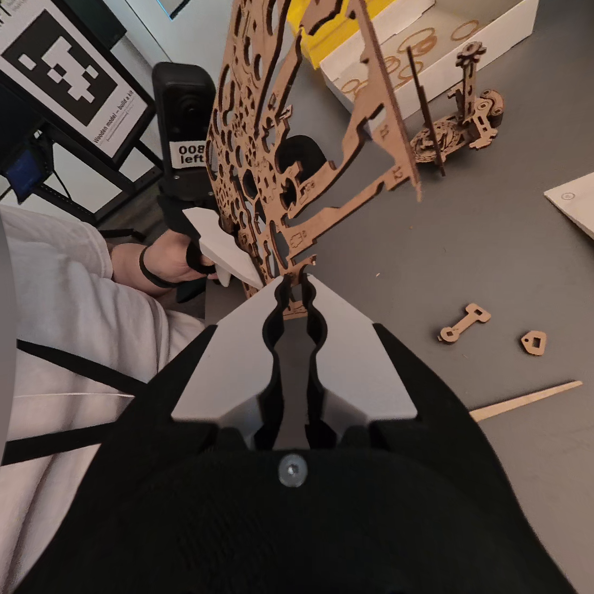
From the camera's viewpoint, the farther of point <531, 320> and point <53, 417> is point <53, 417>.
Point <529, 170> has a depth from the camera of 0.195 meters.
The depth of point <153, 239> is 2.157 meters.
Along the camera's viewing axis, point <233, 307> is 0.294 meters out.
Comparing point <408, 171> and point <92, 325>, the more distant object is point <92, 325>.
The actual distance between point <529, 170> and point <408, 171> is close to 0.199 meters.
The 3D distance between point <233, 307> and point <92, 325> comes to 0.146 meters.
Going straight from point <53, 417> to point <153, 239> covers 2.296 meters.
